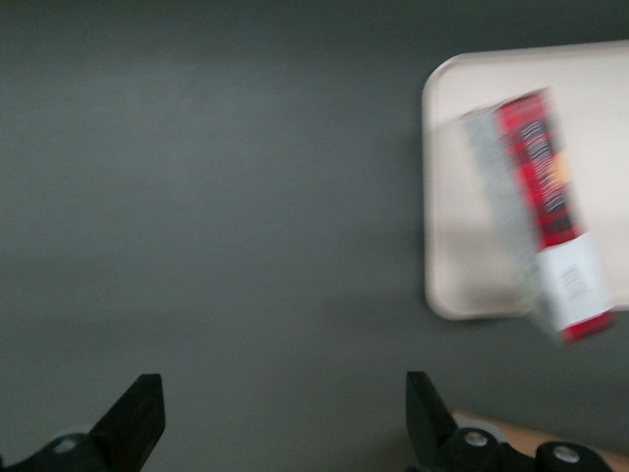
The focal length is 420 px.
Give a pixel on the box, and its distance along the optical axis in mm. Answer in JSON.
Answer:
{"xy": [545, 209], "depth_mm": 325}

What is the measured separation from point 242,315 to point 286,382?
95mm

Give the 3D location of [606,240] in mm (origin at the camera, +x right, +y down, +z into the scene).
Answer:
(310, 5, 440)

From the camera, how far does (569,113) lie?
41.7 cm

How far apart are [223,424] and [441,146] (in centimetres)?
40.2

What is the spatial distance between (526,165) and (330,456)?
1.291 ft

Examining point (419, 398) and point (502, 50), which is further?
point (502, 50)

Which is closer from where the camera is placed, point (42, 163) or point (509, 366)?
point (42, 163)

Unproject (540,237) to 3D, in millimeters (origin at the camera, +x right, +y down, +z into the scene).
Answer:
(179, 1, 330)

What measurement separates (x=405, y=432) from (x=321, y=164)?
1.077 feet

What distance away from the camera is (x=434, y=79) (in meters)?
0.414

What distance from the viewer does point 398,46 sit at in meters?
0.411

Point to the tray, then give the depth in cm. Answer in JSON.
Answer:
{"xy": [454, 194], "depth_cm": 43.5}

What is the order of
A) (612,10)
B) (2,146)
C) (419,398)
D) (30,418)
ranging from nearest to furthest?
(419,398) < (612,10) < (2,146) < (30,418)

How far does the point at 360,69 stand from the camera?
0.415 m

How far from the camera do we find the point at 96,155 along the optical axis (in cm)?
43.7

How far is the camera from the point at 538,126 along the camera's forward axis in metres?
0.315

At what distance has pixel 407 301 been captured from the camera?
1.506 feet

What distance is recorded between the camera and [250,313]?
0.466m
